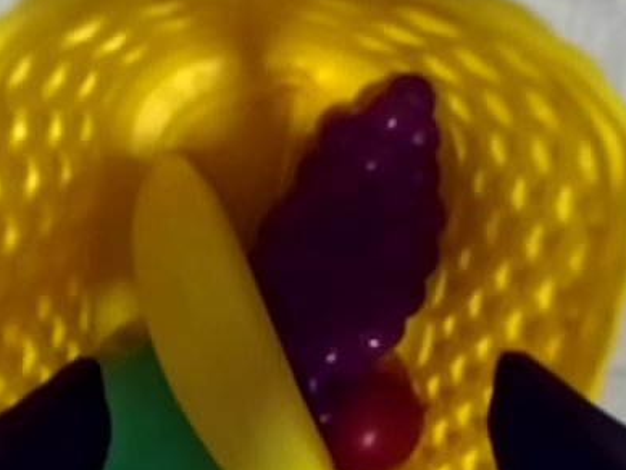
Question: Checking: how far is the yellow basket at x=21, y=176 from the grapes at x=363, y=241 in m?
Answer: around 0.108 metres

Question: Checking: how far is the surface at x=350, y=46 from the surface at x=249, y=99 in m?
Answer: around 0.042 metres

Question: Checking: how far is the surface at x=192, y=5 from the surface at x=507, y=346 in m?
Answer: around 0.152 metres

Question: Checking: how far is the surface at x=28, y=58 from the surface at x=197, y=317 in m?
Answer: around 0.093 metres

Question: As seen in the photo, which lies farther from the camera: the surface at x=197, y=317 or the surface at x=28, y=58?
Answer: the surface at x=197, y=317

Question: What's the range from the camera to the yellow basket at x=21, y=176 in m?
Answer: around 0.155 metres

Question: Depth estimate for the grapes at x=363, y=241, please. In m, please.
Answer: around 0.205 metres

